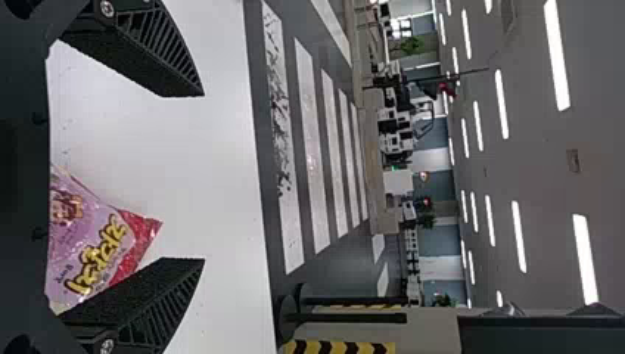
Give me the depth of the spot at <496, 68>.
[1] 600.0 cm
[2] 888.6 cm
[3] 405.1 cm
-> 1
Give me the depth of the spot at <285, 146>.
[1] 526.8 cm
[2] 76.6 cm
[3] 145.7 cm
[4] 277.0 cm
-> 4
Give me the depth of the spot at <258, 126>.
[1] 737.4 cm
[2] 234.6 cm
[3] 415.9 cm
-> 2
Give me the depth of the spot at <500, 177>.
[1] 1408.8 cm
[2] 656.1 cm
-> 2
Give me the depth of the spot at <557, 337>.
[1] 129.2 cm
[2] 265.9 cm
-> 1
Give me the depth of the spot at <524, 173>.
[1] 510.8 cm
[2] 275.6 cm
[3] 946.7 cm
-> 1
